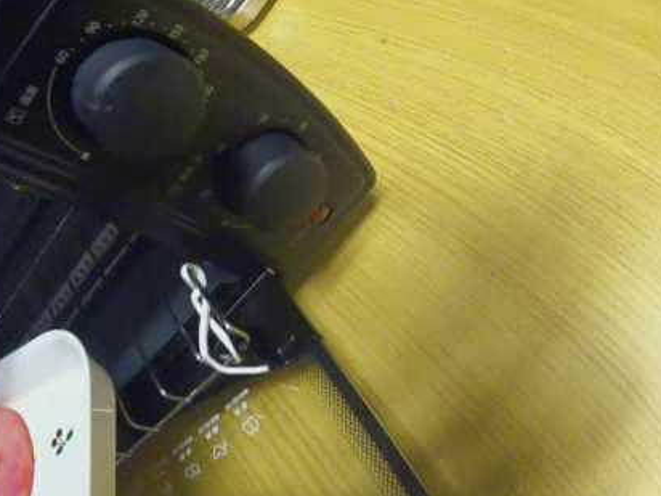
<question>Ranking the spot at pixel [198, 272] and the spot at pixel [167, 162] by distance from the camera, which comes out farther?</question>
<answer>spot at pixel [198, 272]</answer>
<question>Depth to the black toaster oven at [81, 198], please. I need it in inches. Digits only.</question>
<answer>5.7</answer>
<question>Which has the larger distance to the camera, the spot at pixel [191, 233] or the spot at pixel [408, 323]?</question>
<answer>spot at pixel [408, 323]</answer>
<question>the depth at the spot at pixel [148, 122], in inches? Digits only.</question>
<answer>5.2</answer>
<question>How much distance separates the camera from the spot at pixel [427, 366], in inches? Digits only.</question>
<answer>8.7</answer>
<question>Tell me the distance between the camera and the spot at pixel [190, 429]. I need it in inches. Digits only.</question>
<answer>10.4</answer>
<question>Checking: how far is the black toaster oven at [81, 198] from the spot at pixel [148, 122], in inches? Digits only.</question>
<answer>1.5</answer>
